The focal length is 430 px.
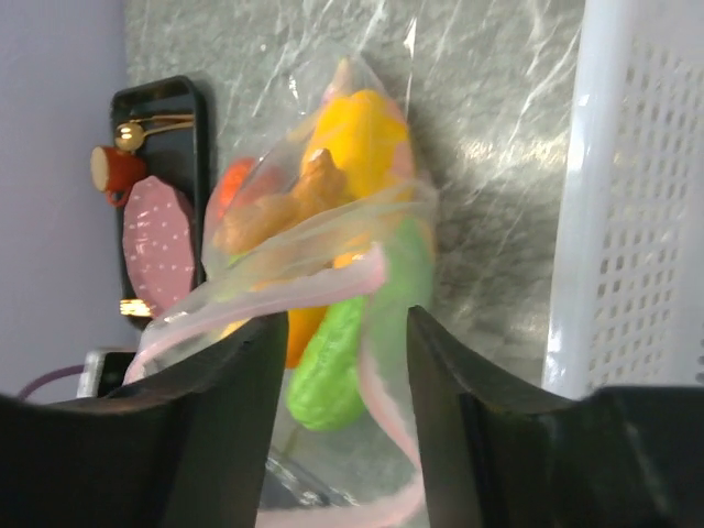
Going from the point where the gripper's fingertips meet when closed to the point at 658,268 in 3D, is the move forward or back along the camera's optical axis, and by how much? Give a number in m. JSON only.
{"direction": "forward", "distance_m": 0.055}

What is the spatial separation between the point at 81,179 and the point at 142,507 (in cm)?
71.1

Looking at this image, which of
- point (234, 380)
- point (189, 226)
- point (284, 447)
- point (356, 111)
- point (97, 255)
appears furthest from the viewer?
point (97, 255)

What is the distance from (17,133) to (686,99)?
2.375 ft

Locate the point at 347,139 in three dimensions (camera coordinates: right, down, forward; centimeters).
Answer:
(-0.8, -7.7, 27.2)

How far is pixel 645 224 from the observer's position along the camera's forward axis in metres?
0.188

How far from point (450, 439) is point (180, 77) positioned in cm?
53.0

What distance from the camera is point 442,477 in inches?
3.22

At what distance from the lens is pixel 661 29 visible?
163mm

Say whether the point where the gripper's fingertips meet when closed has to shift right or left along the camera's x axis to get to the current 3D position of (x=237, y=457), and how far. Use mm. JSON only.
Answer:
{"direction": "left", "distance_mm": 21}

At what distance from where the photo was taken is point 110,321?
2.312 feet

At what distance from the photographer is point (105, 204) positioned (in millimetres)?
667

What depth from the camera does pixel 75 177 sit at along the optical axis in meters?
0.631

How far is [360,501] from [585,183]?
37.3cm

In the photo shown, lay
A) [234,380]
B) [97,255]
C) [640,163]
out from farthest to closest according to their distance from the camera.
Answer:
1. [97,255]
2. [640,163]
3. [234,380]

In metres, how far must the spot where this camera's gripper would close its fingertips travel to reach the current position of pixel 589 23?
0.136

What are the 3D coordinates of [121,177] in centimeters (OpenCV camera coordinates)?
(-32.9, -11.6, 59.0)

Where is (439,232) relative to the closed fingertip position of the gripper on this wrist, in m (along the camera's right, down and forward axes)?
(0.064, -0.040, 0.173)

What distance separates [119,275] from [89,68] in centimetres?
31.4

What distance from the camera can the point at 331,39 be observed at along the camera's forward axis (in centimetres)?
36.8

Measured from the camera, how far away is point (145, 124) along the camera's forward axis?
602 mm

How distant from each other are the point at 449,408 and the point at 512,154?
0.242 m

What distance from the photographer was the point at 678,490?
2.9 centimetres

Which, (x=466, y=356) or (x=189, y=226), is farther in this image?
(x=189, y=226)

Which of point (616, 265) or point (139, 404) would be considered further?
point (616, 265)

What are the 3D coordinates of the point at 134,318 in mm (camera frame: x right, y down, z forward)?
(-347, 87, 661)

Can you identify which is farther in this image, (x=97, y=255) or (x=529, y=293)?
(x=97, y=255)
